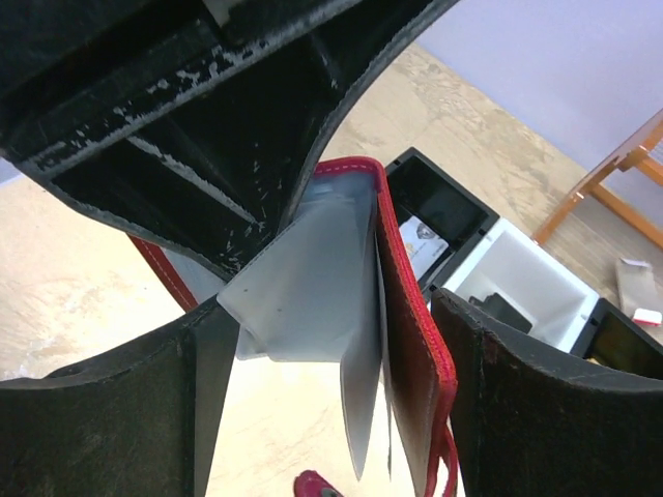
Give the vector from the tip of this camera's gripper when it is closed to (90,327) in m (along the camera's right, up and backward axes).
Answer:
(-0.221, -0.050, -0.211)

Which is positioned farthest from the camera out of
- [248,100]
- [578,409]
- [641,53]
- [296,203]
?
[641,53]

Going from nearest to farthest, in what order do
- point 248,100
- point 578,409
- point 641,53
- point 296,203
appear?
point 578,409
point 248,100
point 296,203
point 641,53

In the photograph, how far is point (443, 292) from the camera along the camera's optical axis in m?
0.141

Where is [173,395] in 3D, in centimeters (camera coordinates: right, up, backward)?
(-3.7, -3.2, -9.1)

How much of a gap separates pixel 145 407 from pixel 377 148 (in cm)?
49.7

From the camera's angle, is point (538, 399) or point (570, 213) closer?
point (538, 399)

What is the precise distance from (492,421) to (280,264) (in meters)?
0.069

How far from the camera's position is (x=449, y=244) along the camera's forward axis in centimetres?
47.2

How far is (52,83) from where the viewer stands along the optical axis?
0.216 ft

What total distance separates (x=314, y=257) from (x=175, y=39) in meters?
0.069

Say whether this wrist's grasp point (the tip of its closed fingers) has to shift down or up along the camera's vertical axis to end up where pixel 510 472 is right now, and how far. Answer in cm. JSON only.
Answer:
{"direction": "down", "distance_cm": 3.0}

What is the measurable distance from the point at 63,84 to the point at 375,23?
55 mm

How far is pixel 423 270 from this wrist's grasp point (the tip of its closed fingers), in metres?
0.312

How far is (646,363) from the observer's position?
397 mm

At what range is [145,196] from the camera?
10.3cm

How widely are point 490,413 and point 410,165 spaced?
0.374 m

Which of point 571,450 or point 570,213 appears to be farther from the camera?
point 570,213

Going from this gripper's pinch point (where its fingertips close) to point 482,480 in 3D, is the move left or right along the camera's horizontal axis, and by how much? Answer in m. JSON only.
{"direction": "right", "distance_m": 0.038}

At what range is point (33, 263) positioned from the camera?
378 mm

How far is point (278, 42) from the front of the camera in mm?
68

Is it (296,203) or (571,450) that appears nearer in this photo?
(571,450)

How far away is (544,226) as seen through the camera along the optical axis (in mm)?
479

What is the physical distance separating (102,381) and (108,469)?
0.015m

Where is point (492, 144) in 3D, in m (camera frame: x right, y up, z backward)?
(0.224, 0.159, -0.587)

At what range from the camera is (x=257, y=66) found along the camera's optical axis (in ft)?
0.277

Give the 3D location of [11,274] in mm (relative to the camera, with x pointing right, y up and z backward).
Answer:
(-300, -19, -369)
